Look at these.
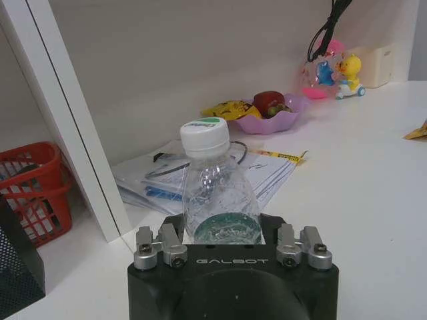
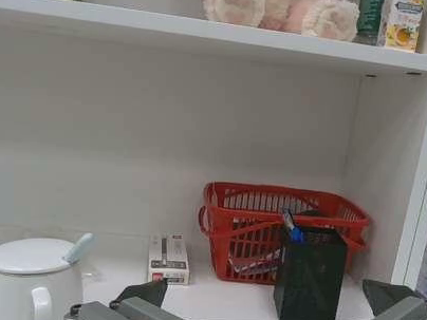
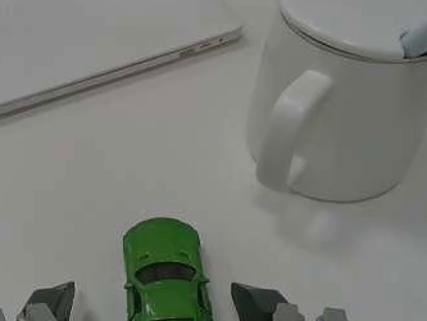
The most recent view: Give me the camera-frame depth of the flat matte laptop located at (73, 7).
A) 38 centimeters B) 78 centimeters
A
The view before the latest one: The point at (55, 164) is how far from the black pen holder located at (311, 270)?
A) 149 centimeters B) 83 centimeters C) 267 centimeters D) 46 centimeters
D
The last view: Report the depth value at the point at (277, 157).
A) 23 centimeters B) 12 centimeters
A
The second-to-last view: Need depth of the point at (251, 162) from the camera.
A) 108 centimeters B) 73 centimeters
B
